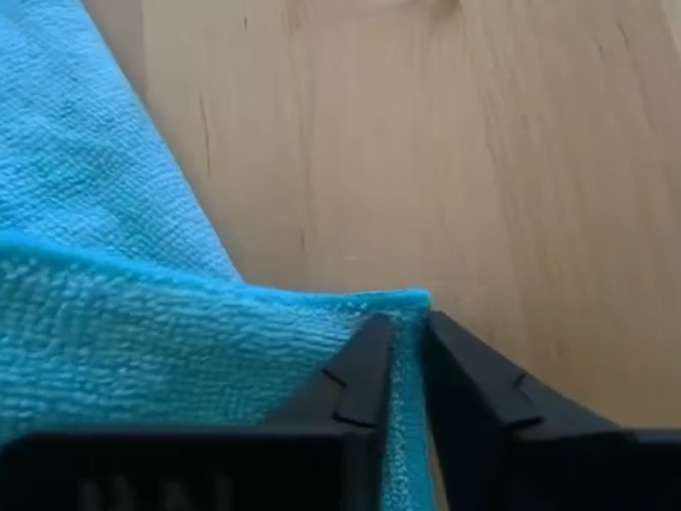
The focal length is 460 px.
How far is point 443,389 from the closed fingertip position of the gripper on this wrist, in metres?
0.026

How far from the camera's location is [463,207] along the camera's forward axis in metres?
0.100

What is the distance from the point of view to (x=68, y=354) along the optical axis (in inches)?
3.81

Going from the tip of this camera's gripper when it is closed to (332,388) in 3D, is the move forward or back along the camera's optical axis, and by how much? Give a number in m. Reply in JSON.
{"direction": "back", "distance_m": 0.039}

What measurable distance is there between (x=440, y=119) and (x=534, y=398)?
6.6cm

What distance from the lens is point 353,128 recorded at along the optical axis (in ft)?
0.364

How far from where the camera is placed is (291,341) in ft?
0.321

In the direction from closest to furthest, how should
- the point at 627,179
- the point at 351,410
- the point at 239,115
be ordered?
the point at 351,410 < the point at 627,179 < the point at 239,115

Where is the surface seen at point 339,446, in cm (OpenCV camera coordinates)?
(0.0, 1.6, 3.7)

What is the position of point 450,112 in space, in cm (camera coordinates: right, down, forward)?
(2.5, -3.3, 10.4)

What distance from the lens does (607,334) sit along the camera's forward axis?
0.085m

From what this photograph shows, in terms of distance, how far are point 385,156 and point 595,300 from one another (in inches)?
2.15

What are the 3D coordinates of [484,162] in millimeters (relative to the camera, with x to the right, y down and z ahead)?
(32, -21, 100)

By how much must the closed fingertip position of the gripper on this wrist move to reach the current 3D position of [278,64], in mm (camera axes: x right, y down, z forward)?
(-32, -69, 11)

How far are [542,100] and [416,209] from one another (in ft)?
0.120

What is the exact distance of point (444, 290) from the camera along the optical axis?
9.9 cm

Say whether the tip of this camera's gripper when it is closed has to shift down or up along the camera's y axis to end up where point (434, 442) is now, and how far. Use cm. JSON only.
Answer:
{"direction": "down", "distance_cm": 1.8}

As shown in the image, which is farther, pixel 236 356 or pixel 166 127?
pixel 166 127

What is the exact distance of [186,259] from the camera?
0.106m

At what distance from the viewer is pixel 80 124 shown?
11.1 centimetres

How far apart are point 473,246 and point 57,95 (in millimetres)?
104

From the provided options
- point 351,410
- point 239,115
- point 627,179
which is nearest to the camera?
point 351,410

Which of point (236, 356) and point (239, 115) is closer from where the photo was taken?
point (236, 356)

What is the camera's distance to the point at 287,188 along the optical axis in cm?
11.3

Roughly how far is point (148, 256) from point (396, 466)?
70mm

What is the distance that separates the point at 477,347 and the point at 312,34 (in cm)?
8.8
